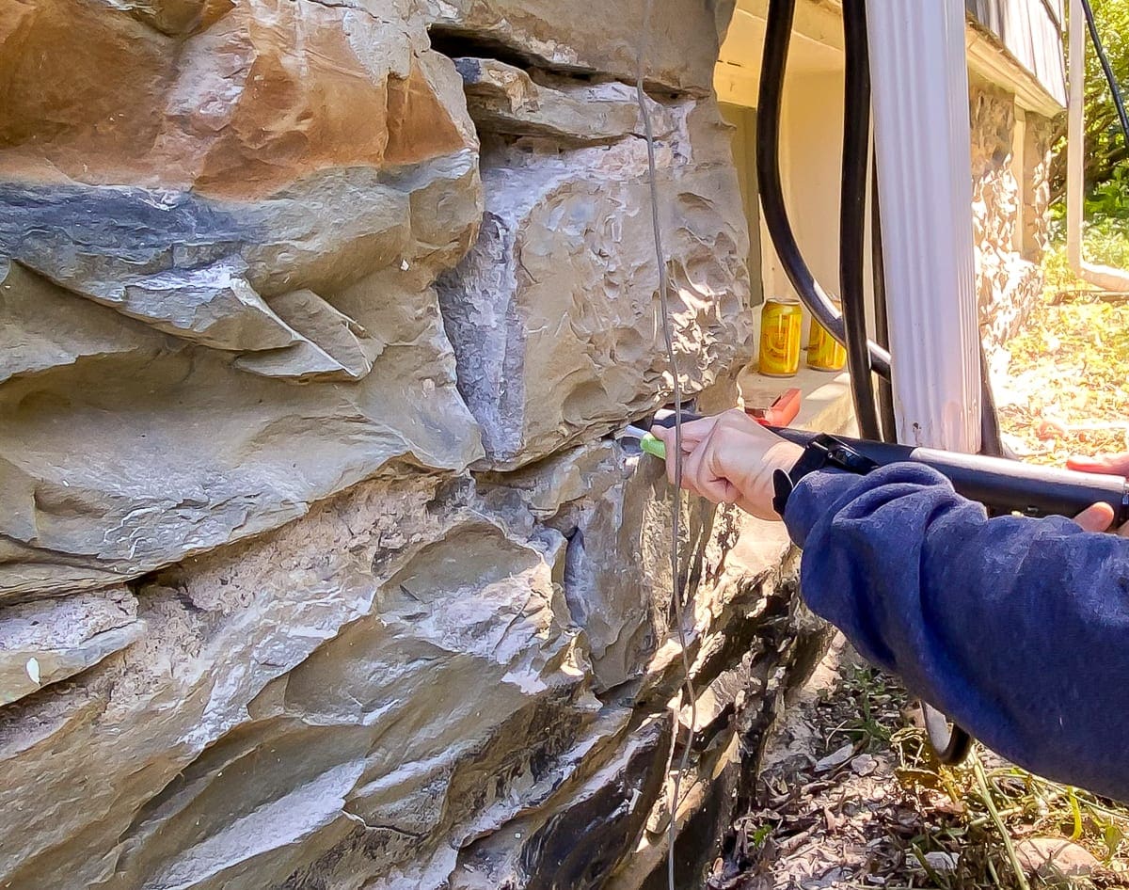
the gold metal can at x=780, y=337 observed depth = 192 centimeters.
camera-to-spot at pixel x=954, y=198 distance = 117 centimeters.
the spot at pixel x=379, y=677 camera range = 106 centimeters.
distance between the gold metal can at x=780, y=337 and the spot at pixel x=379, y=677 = 105 centimeters.
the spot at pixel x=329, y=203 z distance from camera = 96 centimeters.
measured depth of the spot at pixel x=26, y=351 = 86 centimeters.
